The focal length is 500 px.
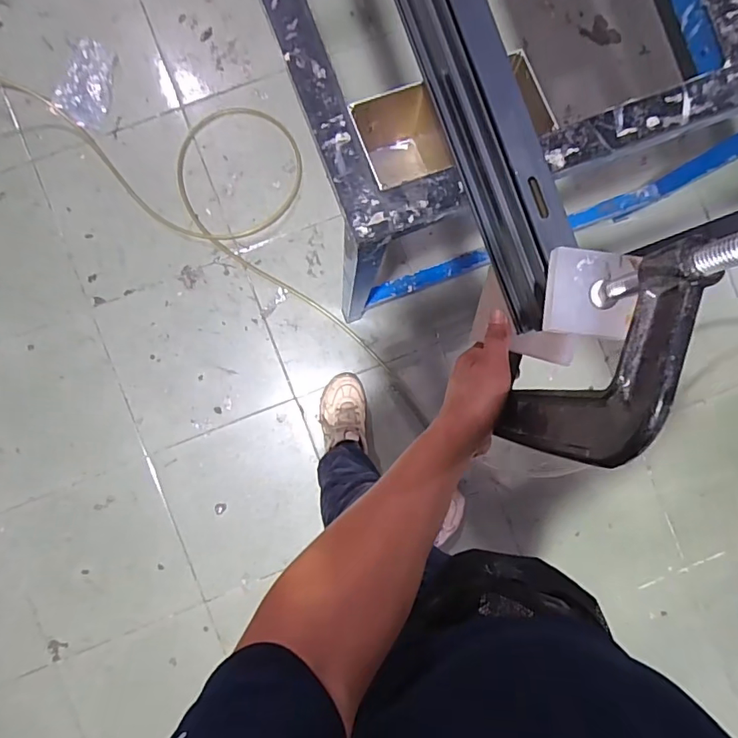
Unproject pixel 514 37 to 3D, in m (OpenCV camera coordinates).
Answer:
(0.389, -0.889, 1.336)

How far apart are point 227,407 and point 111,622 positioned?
615mm

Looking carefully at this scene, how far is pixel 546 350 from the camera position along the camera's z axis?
19.80 inches

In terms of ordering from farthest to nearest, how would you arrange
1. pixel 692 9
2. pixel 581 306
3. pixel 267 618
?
1. pixel 692 9
2. pixel 581 306
3. pixel 267 618

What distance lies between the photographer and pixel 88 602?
1.243 metres

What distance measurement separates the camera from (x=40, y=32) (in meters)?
1.223

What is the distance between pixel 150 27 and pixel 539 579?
1491mm

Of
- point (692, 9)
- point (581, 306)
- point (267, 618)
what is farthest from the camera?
point (692, 9)

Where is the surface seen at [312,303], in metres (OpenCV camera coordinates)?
(-0.143, -0.167, 1.268)

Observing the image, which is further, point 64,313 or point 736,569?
point 736,569

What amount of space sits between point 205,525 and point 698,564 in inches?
50.94

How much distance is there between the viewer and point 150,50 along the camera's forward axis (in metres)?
1.253

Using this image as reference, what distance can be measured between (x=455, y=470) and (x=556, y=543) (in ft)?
3.335

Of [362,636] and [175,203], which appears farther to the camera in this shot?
[175,203]

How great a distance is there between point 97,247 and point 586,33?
137.9 centimetres

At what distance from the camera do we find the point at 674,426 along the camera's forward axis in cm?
133.4

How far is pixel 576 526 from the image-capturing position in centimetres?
130.5

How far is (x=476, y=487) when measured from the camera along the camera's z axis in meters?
1.281

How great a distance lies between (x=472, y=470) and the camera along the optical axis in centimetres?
128.0

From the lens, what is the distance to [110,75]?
4.055ft

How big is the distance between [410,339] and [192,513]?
70.4 cm

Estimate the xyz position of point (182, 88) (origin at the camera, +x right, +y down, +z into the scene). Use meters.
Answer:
(-0.472, -0.711, 1.264)
